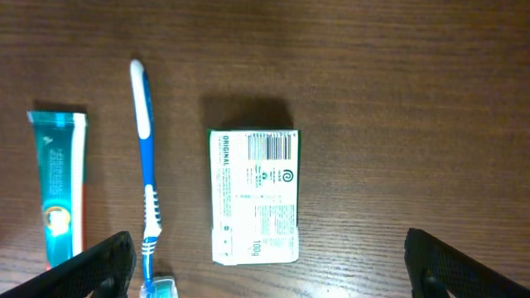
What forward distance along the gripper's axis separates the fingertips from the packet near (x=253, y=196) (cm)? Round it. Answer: 7 cm.
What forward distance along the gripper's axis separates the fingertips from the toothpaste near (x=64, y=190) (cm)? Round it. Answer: 7 cm.
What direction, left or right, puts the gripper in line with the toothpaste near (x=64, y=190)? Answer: Left.
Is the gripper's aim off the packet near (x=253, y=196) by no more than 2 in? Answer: Yes.
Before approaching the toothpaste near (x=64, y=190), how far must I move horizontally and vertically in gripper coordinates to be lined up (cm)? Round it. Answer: 13 cm left, then 3 cm down.
